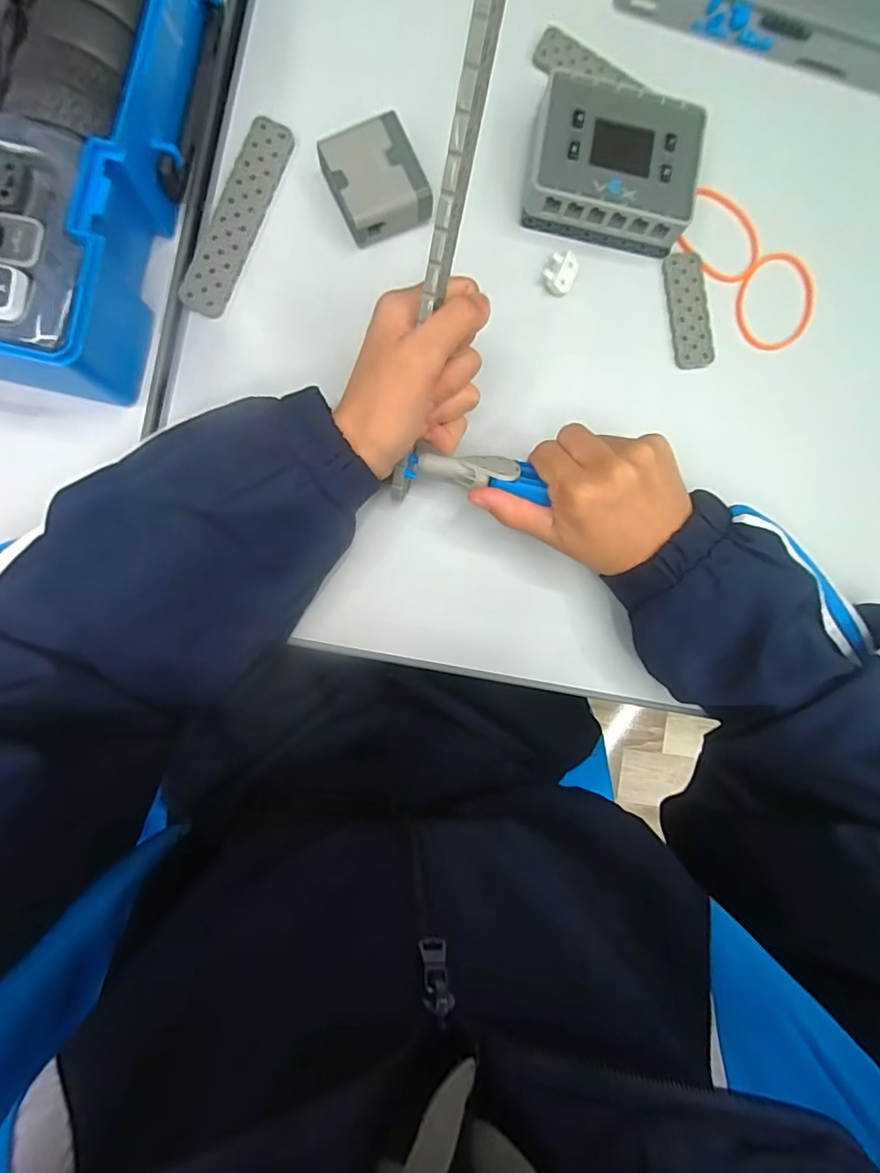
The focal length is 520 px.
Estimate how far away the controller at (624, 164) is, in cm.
32.2
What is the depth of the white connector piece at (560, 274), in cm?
33.1
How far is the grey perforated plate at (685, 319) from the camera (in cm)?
34.2
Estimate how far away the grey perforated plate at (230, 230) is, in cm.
31.1
